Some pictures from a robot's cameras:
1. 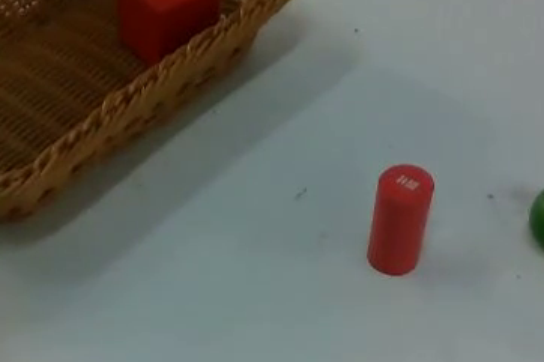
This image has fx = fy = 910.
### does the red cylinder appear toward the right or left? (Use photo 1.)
right

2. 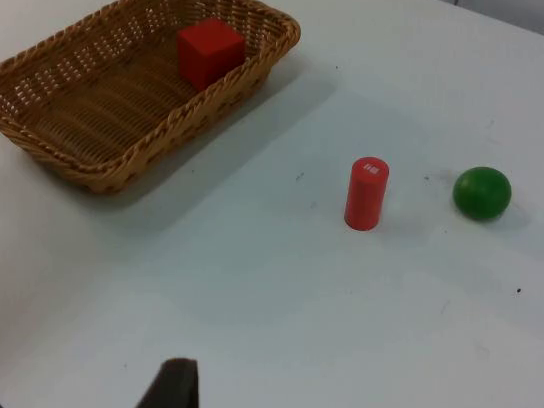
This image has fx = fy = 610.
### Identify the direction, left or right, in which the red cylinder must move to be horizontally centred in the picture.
left

